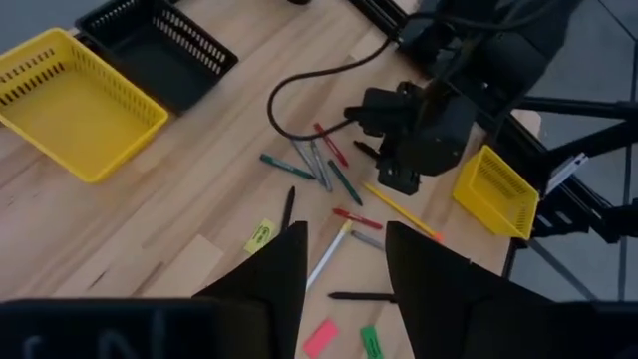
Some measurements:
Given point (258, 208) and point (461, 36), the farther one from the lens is point (461, 36).
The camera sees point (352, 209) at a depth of 50.3 cm.
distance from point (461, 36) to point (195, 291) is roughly 62.2 cm
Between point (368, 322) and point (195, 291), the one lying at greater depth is point (368, 322).
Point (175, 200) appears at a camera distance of 39.9 cm.
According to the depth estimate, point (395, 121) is 41.2 cm from the camera.
